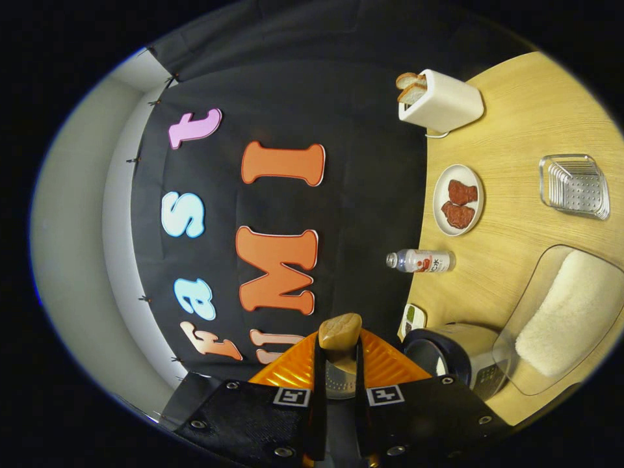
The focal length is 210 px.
**Need depth of the cooker at (457, 354) from the camera.
1) 6.4cm
2) 19.6cm
3) 11.2cm
4) 34.3cm**
2

**Need depth of the small dish at (413, 317) from the camera.
1) 65.1cm
2) 45.9cm**
1

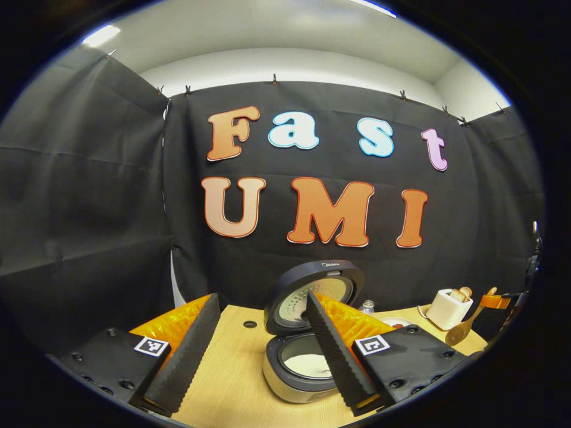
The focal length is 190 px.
**Need depth of the spot at pixel (272, 128) from the camera.
1) 82.2cm
2) 115.2cm**
1

**Need depth of the spot at pixel (352, 134) from the camera.
1) 37.3cm
2) 167.7cm
3) 79.1cm
4) 17.6cm**
3

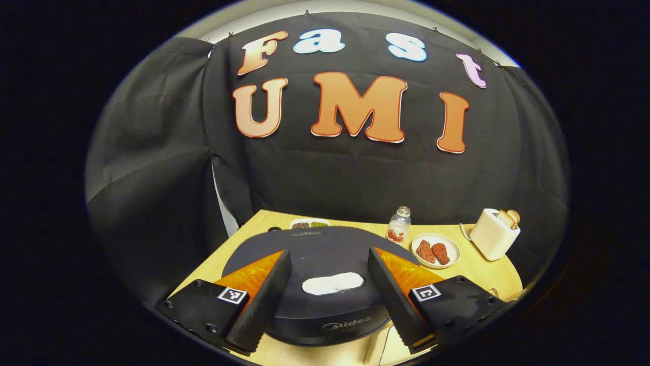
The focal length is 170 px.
**Need depth of the spot at pixel (191, 216) from the camera.
1) 182.0cm
2) 108.1cm
3) 38.1cm
4) 64.2cm**
4

**Need depth of the spot at pixel (221, 94) from the camera.
1) 97.5cm
2) 62.8cm
3) 40.4cm**
2

